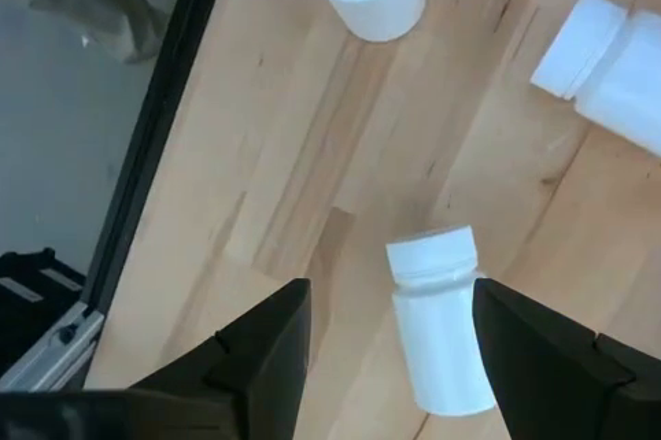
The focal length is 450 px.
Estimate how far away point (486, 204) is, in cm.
20.2
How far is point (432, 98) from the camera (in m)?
0.20
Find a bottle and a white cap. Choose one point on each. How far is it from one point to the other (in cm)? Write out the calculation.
Bottle: at (658, 84), depth ≈ 14.7 cm
White cap: at (598, 17), depth ≈ 15.2 cm
Difference in the image plane ≈ 3.0 cm
Depth difference = 15.2 − 14.7 = 0.5 cm
Distance = √(difference in the image plane² + depth difference²) = √(3.0² + 0.5²) = 3.0 cm
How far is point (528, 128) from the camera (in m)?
0.20
